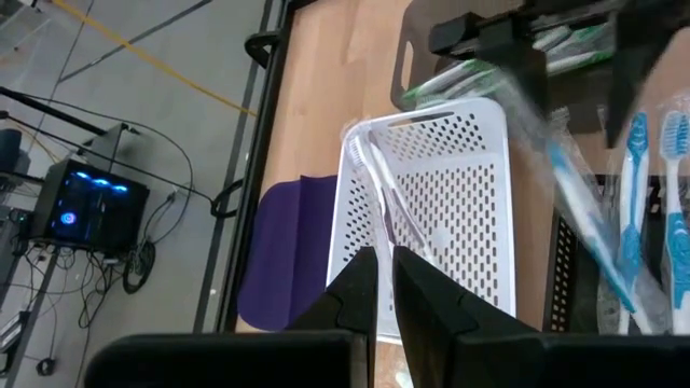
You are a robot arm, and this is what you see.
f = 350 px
- the toothbrush at pixel (636, 162) L/R: right
- the toothbrush at pixel (636, 162) distance along gripper axis (inches): 5.0
